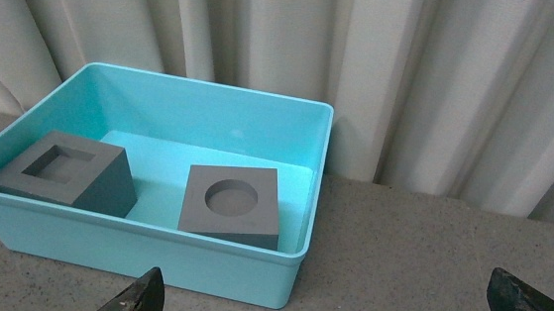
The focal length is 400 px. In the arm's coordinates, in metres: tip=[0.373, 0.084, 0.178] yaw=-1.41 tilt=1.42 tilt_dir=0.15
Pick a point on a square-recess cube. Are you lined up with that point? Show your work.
Square-recess cube: pixel (65, 169)
Where the gripper would land, going straight down: below the image
Offset right in the image ≈ -0.222 m
Offset up in the image ≈ 0.258 m
Image right, in the arm's axes = (cos(yaw), sin(yaw)) = (cos(-1.41), sin(-1.41)) = (0.160, -0.987)
Image up, in the arm's axes = (-sin(yaw), cos(yaw)) = (0.987, 0.160)
Move = offset right · image right + offset up · image up = -0.222 · (0.160, -0.987) + 0.258 · (0.987, 0.160) = (0.219, 0.260) m
New position = tip + move = (0.373, 0.084) + (0.219, 0.260) = (0.592, 0.344) m
Length of the move = √(0.219² + 0.260²) = 0.340 m
Lined up (within 0.02 m)? 0.340 ≥ 0.02, so no
